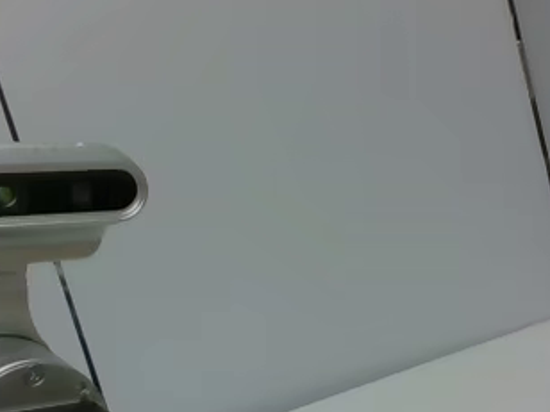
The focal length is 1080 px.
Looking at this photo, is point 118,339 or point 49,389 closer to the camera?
point 49,389

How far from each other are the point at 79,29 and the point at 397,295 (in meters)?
0.324

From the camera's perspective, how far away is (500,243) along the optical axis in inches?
35.26

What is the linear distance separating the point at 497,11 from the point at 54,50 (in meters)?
0.349

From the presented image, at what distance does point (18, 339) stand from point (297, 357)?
492mm

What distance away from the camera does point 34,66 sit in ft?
2.599

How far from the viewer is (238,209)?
838 millimetres

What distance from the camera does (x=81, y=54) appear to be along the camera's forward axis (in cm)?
80.0

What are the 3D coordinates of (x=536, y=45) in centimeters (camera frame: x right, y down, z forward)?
(20.3, -12.4, 86.6)

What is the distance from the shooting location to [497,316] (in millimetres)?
899

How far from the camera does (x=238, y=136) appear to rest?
83.5 centimetres

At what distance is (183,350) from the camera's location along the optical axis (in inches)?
32.86

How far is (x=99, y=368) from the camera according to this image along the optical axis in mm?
819

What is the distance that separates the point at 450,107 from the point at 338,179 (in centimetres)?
10.8

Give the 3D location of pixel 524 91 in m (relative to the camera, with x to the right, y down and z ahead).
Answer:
(0.200, -0.091, 0.891)

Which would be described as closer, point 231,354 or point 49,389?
point 49,389

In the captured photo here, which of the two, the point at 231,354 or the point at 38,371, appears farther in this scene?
the point at 231,354

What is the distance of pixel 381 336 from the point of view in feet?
2.870

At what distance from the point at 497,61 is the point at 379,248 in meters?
0.176

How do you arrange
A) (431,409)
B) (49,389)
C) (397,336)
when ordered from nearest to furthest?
(49,389) → (431,409) → (397,336)

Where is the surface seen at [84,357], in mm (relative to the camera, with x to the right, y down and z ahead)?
(-145, 116, 817)

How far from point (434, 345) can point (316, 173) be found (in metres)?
0.174

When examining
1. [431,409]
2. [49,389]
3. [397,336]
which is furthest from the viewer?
[397,336]
